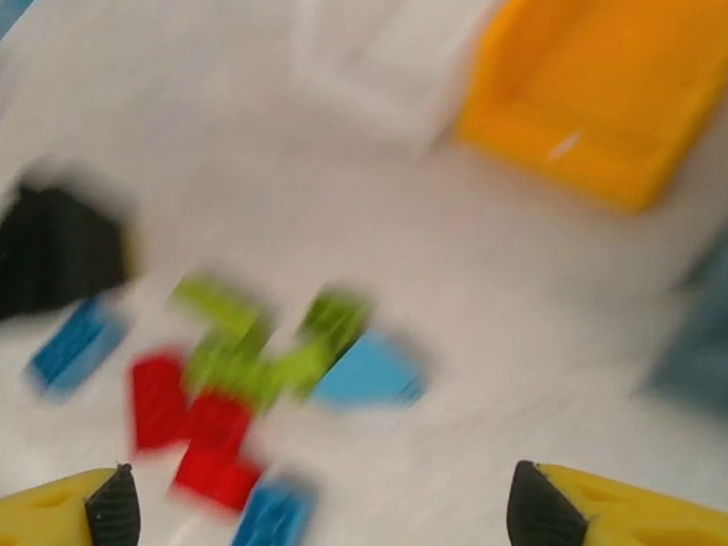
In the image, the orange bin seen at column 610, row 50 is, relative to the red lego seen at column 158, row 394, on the right.
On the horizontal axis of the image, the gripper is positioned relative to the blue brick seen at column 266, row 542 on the right.
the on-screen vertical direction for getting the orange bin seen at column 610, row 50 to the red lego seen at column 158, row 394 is down
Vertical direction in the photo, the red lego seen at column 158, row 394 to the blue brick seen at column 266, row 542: down.
